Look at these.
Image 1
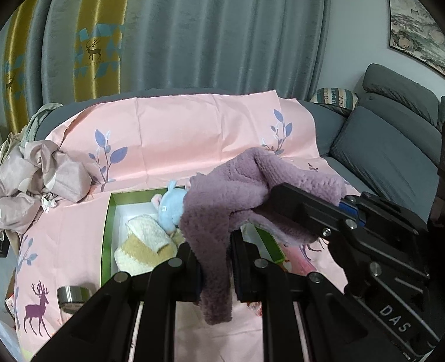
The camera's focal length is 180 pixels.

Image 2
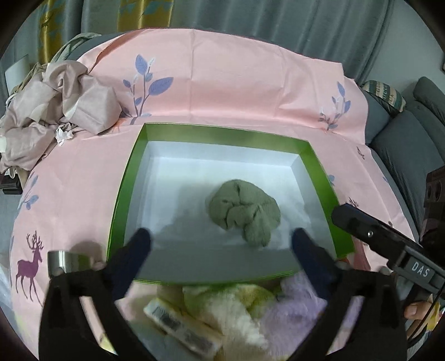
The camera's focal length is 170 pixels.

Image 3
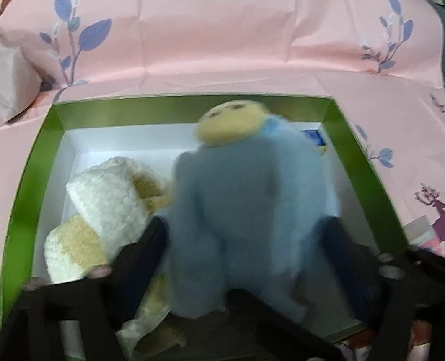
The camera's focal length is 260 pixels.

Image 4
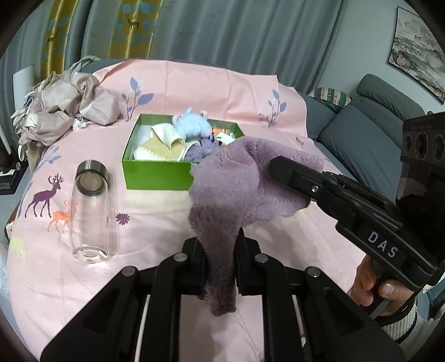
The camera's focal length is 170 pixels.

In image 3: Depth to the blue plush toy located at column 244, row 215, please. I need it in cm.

10.6 centimeters

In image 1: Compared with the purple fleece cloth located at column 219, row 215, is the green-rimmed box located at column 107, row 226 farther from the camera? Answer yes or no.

Yes

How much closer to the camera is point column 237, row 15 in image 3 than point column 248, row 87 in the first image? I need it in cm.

68.9 centimeters

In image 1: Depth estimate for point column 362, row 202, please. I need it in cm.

9.1 centimeters

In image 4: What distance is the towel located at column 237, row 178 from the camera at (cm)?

10.0 centimeters

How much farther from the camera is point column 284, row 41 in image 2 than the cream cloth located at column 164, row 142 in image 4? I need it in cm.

31.2 centimeters

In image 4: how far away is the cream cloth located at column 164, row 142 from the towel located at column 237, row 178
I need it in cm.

27.0 centimeters

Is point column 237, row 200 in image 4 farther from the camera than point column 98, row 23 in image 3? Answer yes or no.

No

